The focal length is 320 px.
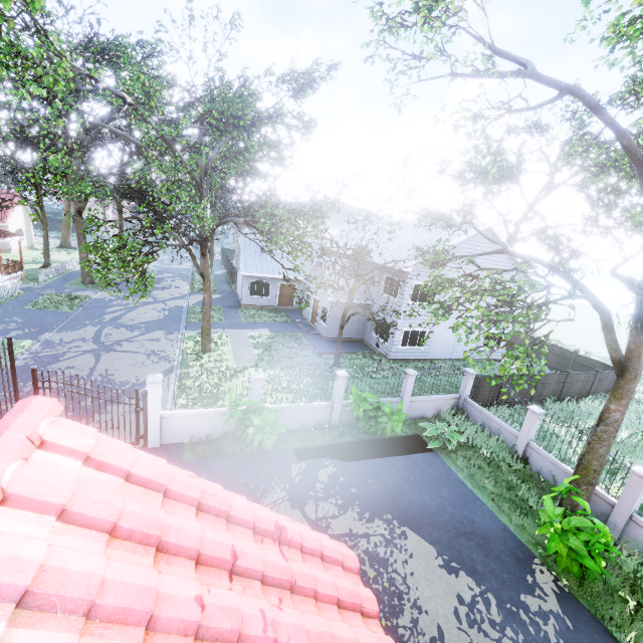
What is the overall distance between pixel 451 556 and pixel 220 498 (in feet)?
26.6

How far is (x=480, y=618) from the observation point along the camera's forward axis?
23.7 ft

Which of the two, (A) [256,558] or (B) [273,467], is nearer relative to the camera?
(A) [256,558]

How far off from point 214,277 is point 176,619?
40894 mm

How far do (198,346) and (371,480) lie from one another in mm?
13163

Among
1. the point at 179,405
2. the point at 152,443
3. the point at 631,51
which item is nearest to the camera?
the point at 631,51

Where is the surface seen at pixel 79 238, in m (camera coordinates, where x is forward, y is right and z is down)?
(27.64, -20.77, -7.13)

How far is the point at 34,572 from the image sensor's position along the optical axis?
1850mm

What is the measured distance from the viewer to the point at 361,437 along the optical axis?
42.6ft

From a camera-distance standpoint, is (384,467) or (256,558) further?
(384,467)

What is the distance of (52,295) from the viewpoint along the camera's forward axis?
952 inches

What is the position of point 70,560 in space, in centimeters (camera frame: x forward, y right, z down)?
(204, -159, 151)

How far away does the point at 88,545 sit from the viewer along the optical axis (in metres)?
2.26

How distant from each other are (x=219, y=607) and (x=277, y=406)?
9.71m

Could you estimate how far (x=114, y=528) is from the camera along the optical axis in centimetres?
245

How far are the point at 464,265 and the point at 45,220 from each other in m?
37.7

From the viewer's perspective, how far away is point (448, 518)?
977 cm

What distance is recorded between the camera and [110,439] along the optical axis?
10.4 ft

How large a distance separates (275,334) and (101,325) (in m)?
11.1

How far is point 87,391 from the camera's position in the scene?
1341 cm

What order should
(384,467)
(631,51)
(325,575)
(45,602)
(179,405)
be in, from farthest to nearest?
(179,405), (384,467), (631,51), (325,575), (45,602)

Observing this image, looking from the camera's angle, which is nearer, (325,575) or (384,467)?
(325,575)

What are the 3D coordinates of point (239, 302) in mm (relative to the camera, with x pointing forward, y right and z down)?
(28828, -7342, -1667)
